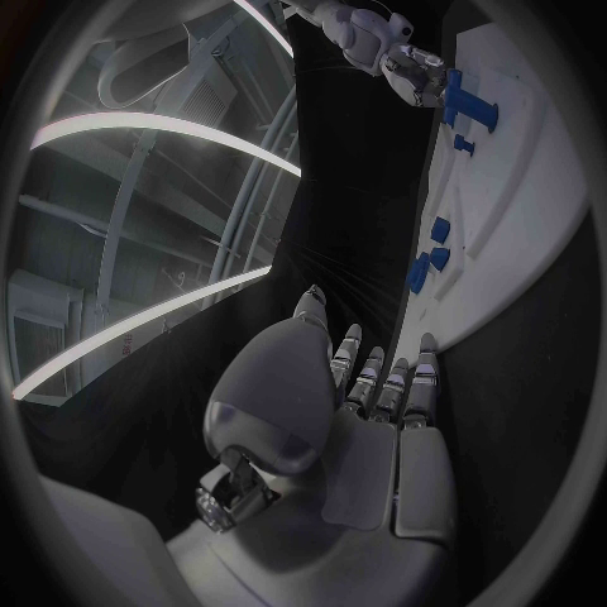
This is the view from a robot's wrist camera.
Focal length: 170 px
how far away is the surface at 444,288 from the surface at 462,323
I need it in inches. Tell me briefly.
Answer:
About 1.5 inches apart.
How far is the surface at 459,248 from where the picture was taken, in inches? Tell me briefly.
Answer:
Estimated at 3.5 inches.
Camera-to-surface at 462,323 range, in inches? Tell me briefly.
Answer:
Depth: 3.0 inches.
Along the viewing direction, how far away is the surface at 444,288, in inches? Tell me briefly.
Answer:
I'd say 4.1 inches.
